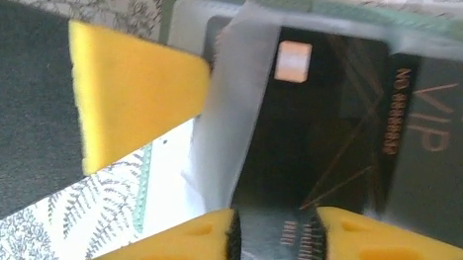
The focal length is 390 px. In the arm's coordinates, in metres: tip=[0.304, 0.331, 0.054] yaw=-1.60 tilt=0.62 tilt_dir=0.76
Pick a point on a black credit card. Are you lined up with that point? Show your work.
Black credit card: pixel (319, 138)
Spot straight below the gripper: (318, 191)
Error right in the image ~ 0.001 m
Error up in the image ~ 0.016 m
Image right, in the arm's axes = (cos(yaw), sin(yaw)) = (cos(-1.60), sin(-1.60)) = (-0.029, -1.000)
Image up, in the arm's axes = (-sin(yaw), cos(yaw)) = (1.000, -0.029)
Move = error right * image right + error up * image up = 0.001 * (-0.029, -1.000) + 0.016 * (1.000, -0.029) = (0.016, -0.001) m
Target = tip + move = (0.304, 0.331) + (0.016, -0.001) = (0.320, 0.330) m
Distance to move = sqrt(0.016**2 + (-0.001)**2) = 0.016 m
Lined up (within 0.02 m)? 0.016 < 0.02, so yes
